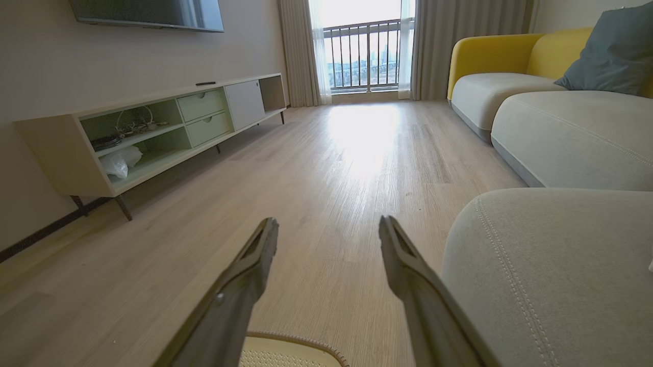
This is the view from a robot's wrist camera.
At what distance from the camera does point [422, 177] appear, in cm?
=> 127 centimetres
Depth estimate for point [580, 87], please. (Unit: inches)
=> 47 inches
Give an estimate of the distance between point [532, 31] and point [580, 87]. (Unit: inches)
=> 78 inches
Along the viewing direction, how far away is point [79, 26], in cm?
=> 117 centimetres
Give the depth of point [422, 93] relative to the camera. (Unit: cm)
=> 318 centimetres
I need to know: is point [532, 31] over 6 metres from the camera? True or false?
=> false
